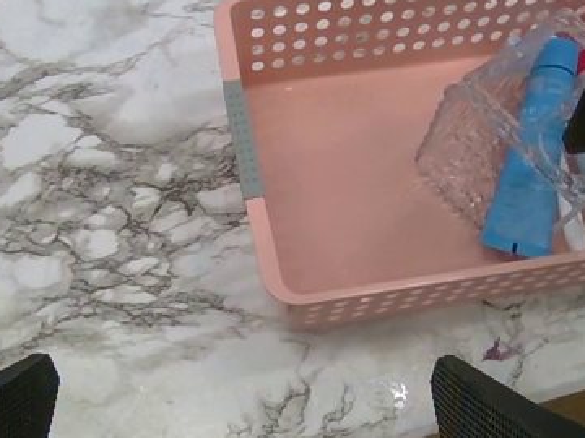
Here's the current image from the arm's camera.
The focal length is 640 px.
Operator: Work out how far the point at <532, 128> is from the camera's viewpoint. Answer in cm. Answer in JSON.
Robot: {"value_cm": 40.7}
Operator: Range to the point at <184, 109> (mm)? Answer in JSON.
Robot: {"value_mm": 477}
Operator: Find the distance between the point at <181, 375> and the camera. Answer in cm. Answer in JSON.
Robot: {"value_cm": 38.9}
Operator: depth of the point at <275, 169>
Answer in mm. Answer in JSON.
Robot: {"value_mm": 454}
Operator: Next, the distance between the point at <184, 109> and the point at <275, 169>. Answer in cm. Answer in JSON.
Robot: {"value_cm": 8.4}
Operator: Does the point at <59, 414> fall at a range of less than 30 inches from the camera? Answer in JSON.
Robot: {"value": true}
